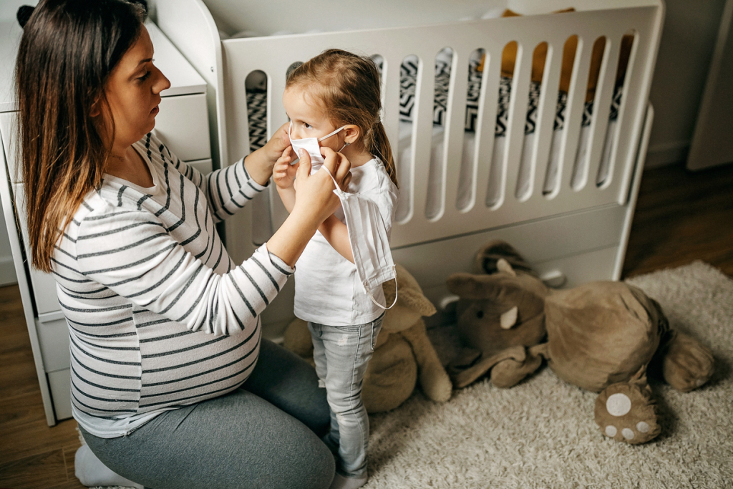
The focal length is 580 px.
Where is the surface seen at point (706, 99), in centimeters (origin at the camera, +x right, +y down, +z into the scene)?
(156, -66, 266)

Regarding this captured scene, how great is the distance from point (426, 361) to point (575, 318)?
1.28 ft

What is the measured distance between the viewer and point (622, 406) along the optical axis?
1.35m

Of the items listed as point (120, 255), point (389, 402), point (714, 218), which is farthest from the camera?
point (714, 218)

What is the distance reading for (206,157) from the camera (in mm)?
1244

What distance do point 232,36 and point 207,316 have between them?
1.31 meters

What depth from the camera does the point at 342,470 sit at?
120cm

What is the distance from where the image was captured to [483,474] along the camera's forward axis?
4.12 feet

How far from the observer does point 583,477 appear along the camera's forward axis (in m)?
1.25

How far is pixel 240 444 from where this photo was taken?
3.28ft

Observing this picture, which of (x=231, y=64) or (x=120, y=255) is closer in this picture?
(x=120, y=255)

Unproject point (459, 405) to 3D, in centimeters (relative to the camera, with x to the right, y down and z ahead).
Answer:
(23, 40, 145)

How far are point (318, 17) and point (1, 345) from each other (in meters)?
1.39

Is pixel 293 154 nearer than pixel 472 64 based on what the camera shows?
Yes

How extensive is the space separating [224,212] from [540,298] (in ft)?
2.85

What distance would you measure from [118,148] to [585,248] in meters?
1.47

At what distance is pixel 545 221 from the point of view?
5.74 ft

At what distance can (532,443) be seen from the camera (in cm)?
134

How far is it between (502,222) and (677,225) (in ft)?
3.51

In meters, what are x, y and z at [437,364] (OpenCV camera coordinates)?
(0.18, 0.30, 1.47)

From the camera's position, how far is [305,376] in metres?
1.26

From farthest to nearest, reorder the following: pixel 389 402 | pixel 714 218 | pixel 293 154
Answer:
pixel 714 218 > pixel 389 402 > pixel 293 154
